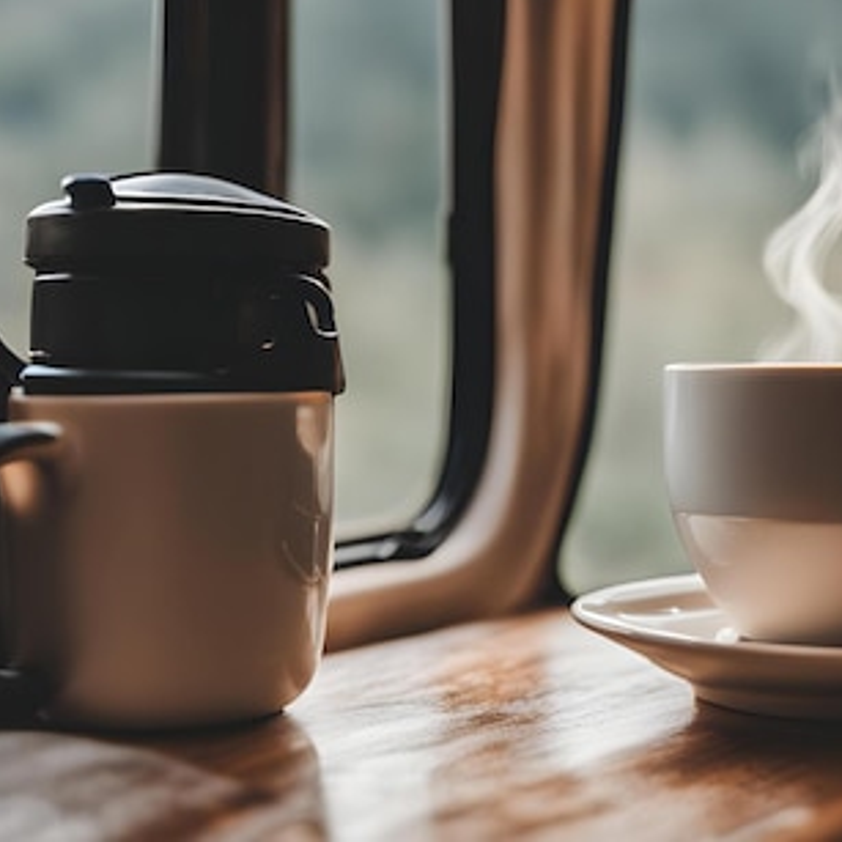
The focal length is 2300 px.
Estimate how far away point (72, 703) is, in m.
0.617
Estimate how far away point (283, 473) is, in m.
0.621
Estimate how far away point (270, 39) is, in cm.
85.9
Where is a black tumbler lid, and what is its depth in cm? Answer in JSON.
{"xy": [176, 289], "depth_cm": 61.3}
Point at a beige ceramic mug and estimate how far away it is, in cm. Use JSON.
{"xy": [122, 560], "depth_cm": 60.4}
